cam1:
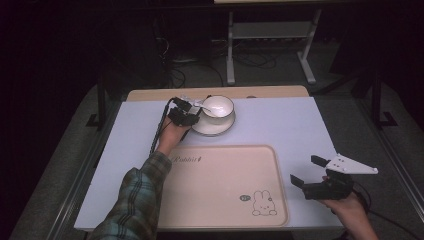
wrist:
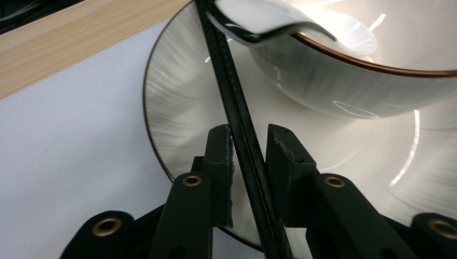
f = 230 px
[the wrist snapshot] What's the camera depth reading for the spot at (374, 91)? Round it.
8 centimeters

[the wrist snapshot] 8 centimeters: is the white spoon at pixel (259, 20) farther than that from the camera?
no

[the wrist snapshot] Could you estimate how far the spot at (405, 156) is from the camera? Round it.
13 centimeters

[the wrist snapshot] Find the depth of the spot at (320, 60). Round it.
8 centimeters

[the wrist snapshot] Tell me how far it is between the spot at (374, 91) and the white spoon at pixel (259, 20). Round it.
5 centimeters

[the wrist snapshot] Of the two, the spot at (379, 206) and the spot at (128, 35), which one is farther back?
the spot at (128, 35)

